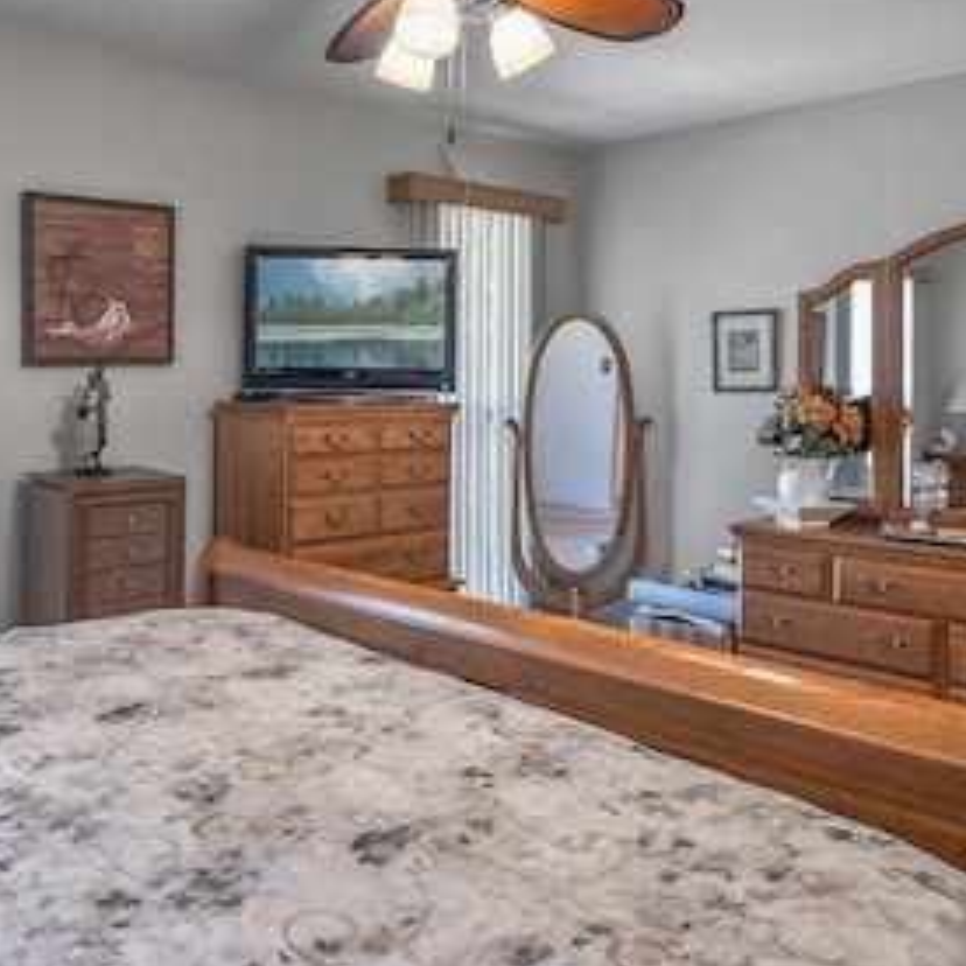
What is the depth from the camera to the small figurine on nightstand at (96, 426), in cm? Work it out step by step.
Edge pixels: (96, 365), (89, 473)
True size across the view: about 37.3 cm
Apparent size = sqrt((96 - 89)^2 + (473 - 365)^2) = 108 px
Focal length: about 1060 px
Depth = focal length * true size / apparent size = 1060 * 37.3 / 108 = 366.1 cm
